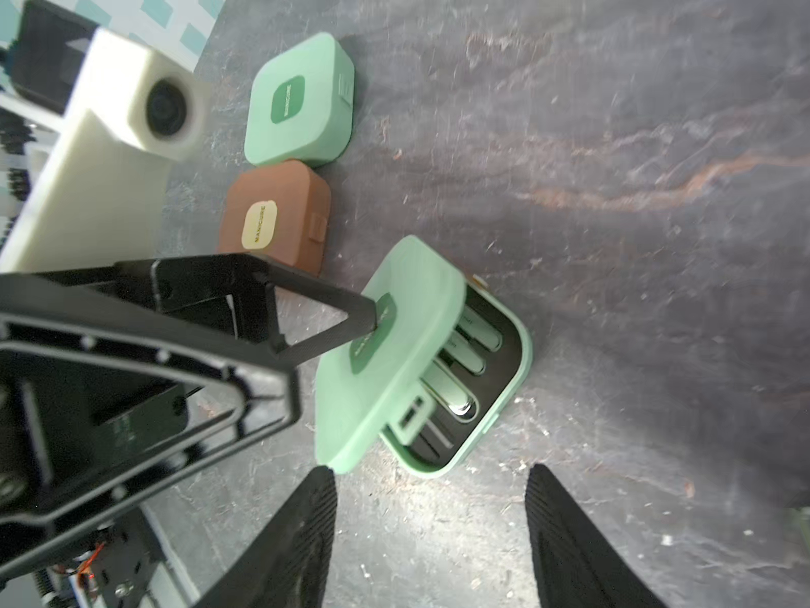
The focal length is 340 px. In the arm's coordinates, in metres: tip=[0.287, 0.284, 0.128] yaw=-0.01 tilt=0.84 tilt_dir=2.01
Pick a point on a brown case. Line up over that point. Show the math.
Brown case: pixel (275, 213)
Spot straight below the gripper: (522, 448)
Gap right in the picture ≈ -0.188 m
Gap up in the picture ≈ 0.163 m
Picture right, in the arm's axes = (cos(yaw), sin(yaw)) = (cos(-0.01), sin(-0.01)) = (1.000, -0.010)
Picture up, in the arm's axes = (-sin(yaw), cos(yaw)) = (0.010, 1.000)
Move = gap right · picture right + gap up · picture up = -0.188 · (1.000, -0.010) + 0.163 · (0.010, 1.000) = (-0.186, 0.165) m
Goal = tip + move = (0.287, 0.284) + (-0.186, 0.165) = (0.101, 0.449) m
Distance to move = √((-0.186)² + 0.165²) = 0.249 m
Lined up before the move (within 0.02 m)? 0.249 ≥ 0.02, so no
